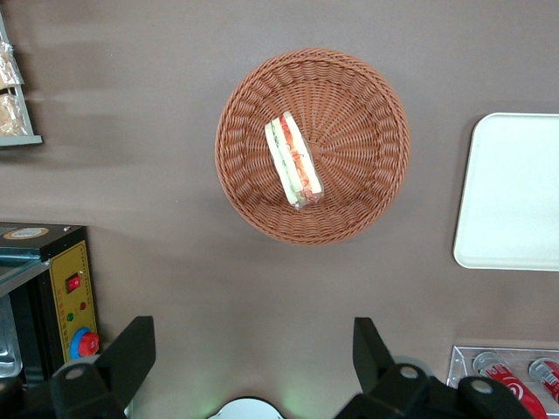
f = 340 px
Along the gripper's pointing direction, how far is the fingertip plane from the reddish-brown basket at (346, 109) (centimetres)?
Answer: 39.4
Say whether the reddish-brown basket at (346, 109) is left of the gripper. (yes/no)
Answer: No
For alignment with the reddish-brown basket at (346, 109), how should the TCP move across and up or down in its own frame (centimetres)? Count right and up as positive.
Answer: [11.5, 15.2]
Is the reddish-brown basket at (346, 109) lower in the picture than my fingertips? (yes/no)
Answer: No
